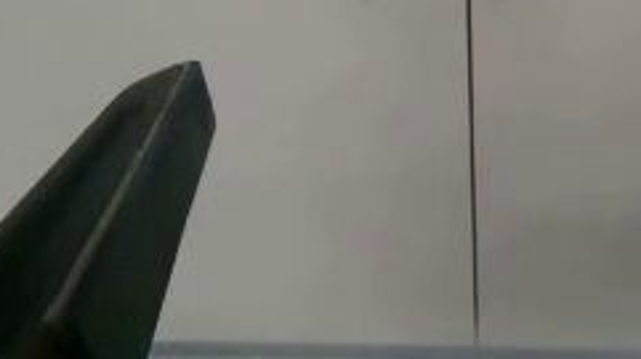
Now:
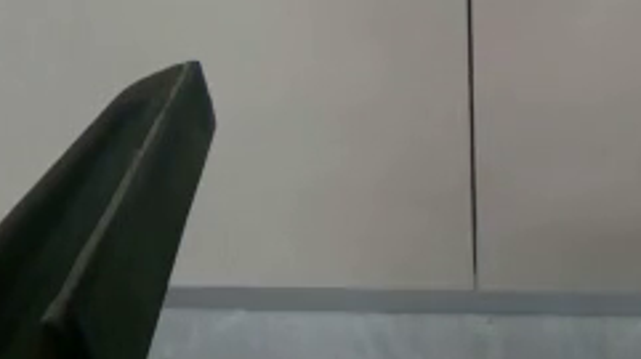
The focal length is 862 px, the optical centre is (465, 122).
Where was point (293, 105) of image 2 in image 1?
[311, 188]
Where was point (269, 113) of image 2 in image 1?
[289, 194]
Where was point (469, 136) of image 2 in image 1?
[471, 215]
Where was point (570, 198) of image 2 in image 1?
[564, 267]
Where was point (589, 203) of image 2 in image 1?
[581, 271]
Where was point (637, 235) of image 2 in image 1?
[626, 298]
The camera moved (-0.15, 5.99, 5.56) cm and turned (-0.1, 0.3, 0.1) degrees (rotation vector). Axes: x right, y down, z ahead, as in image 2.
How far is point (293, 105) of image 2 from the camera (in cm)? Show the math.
In image 1: (311, 188)
Lens distortion: small
With the camera's turn undone = (311, 188) rotated by (0.1, -0.3, -0.1) degrees = (306, 187)
Disparity in y = 187 - 105 = 82 px
Pixels from centre = 187 - 122 = 65 px
Depth = (focal length · move down - pixels from centre · move ahead) / disparity = (862 · 5.99 - 65 · 5.56) / 82 = (5163.38 - 361.4) / 82 = 4801.98 / 82 = 58.6 cm
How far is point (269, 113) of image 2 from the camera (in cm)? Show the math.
In image 1: (289, 194)
Lens distortion: small
With the camera's turn undone = (289, 194) rotated by (0.1, -0.3, -0.1) degrees = (284, 193)
Disparity in y = 193 - 113 = 80 px
Pixels from centre = 193 - 122 = 71 px
Depth = (focal length · move down - pixels from centre · move ahead) / disparity = (862 · 5.99 - 71 · 5.56) / 80 = (5163.38 - 394.76) / 80 = 4768.62 / 80 = 59.6 cm
